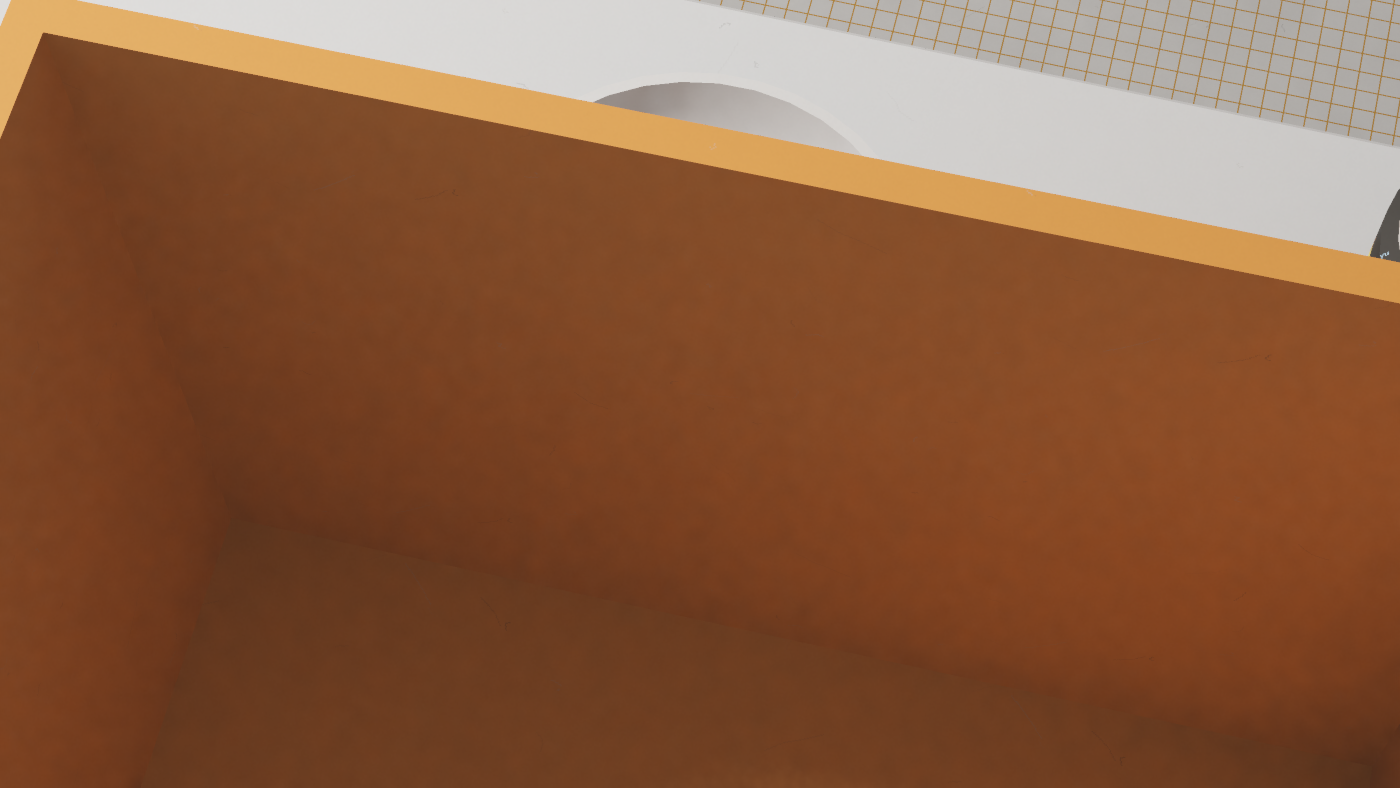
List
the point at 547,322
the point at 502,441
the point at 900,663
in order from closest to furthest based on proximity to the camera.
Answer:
the point at 547,322, the point at 502,441, the point at 900,663

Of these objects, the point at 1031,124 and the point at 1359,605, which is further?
the point at 1031,124

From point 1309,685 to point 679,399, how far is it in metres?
0.166

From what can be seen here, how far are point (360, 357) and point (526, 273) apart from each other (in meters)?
0.067

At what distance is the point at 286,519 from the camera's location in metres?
0.690

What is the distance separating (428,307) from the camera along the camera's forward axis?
567 mm

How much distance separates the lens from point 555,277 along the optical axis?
54.2cm

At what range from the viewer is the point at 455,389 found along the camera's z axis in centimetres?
59.9

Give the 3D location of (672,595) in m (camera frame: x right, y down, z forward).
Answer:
(-0.007, 0.048, 0.675)

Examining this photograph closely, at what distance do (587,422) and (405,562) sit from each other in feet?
0.368

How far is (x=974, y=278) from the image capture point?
50.4cm

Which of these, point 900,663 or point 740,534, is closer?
point 740,534

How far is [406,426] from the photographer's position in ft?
2.043

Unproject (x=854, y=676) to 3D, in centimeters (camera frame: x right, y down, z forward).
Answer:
(3.7, 6.8, 67.9)

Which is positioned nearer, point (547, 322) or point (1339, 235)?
point (547, 322)

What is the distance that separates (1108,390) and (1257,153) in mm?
237

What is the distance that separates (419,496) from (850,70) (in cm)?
18.5

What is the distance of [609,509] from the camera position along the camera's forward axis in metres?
0.638

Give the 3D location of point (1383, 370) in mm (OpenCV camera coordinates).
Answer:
(122, -4, 499)

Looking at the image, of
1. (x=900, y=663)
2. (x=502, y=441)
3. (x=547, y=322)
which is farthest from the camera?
(x=900, y=663)

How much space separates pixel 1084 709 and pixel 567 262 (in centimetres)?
20.9

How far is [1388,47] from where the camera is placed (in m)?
1.679

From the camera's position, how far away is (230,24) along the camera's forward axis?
0.767 meters
